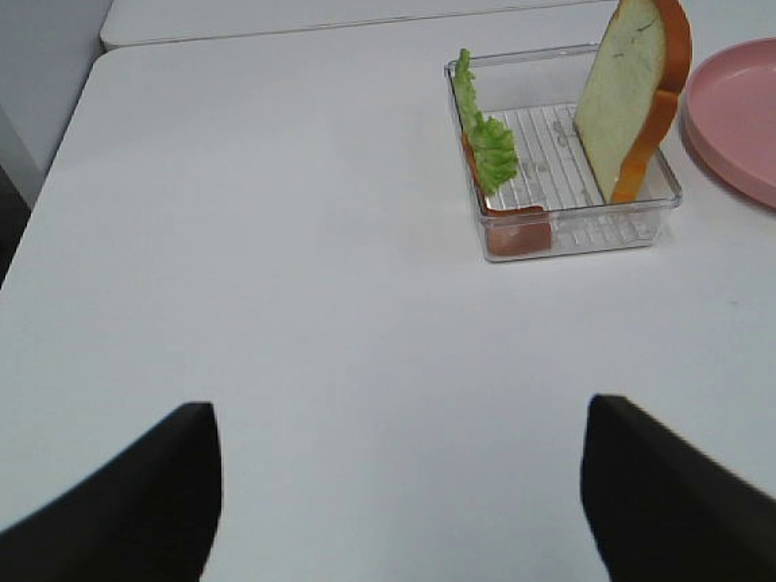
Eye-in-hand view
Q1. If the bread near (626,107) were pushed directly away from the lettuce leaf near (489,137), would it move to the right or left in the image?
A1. right

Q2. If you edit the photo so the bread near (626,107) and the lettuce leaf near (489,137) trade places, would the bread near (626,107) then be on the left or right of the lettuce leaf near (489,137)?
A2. left

